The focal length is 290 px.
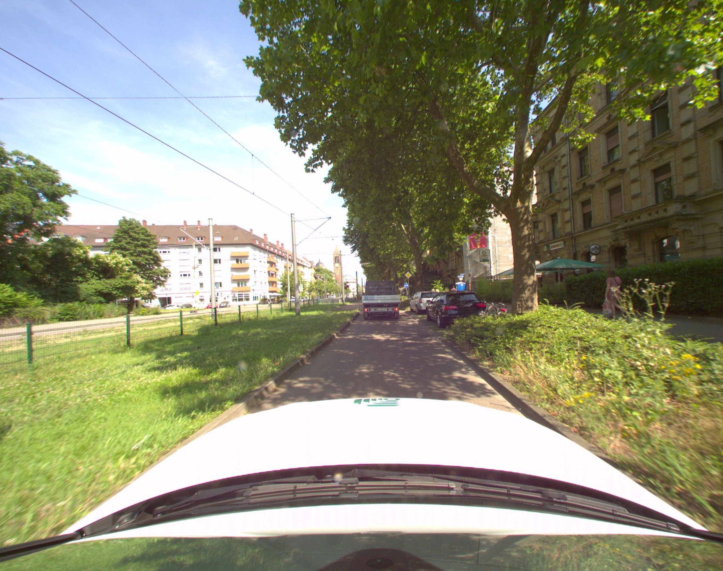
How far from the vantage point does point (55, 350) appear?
441 inches

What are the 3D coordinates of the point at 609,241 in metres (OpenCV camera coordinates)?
(16.61, -2.94, 18.50)

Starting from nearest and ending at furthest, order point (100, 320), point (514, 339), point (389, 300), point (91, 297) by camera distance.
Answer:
1. point (514, 339)
2. point (389, 300)
3. point (100, 320)
4. point (91, 297)

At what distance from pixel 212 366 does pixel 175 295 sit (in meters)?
75.7

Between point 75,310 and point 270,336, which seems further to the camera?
point 75,310

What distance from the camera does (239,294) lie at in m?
72.5

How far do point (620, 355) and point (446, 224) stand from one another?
766 cm

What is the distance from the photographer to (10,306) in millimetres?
25019

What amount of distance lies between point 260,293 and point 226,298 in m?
9.07

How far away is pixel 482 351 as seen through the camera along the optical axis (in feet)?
19.6

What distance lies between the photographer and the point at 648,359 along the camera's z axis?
3.57 m

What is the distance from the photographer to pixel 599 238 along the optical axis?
1936 centimetres

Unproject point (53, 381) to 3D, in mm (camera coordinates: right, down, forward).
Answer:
(-6099, 1894, 5934)

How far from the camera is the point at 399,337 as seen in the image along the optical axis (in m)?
9.93

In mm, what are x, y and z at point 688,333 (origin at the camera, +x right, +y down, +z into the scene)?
(5401, 785, 4496)

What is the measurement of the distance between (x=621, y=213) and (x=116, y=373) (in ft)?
83.9

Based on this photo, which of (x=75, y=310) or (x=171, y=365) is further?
(x=75, y=310)

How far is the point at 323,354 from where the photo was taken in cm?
737

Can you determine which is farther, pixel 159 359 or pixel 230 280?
pixel 230 280

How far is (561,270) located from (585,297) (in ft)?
35.2

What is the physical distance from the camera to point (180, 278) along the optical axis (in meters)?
70.6

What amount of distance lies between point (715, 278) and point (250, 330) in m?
16.3

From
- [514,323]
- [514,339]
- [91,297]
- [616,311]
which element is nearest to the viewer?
[514,339]
